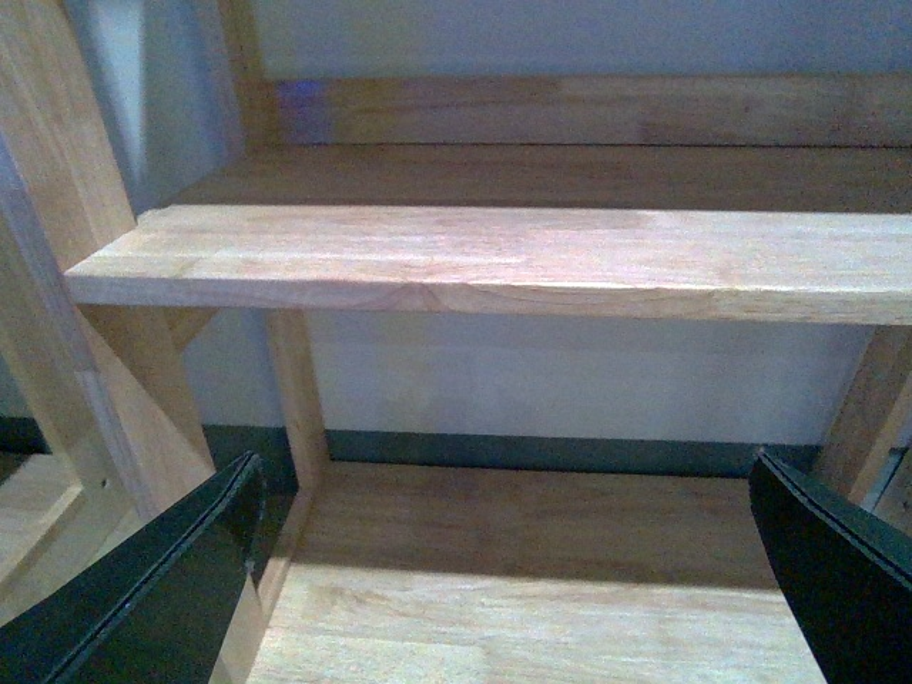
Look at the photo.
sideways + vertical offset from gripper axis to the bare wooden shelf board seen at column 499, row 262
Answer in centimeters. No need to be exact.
Right 1 centimeter, down 4 centimeters.
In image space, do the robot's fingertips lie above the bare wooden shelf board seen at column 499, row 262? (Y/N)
N.
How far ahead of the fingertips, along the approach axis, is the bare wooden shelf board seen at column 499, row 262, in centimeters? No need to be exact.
19 centimeters.
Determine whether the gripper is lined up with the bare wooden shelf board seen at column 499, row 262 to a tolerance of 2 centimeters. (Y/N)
N.
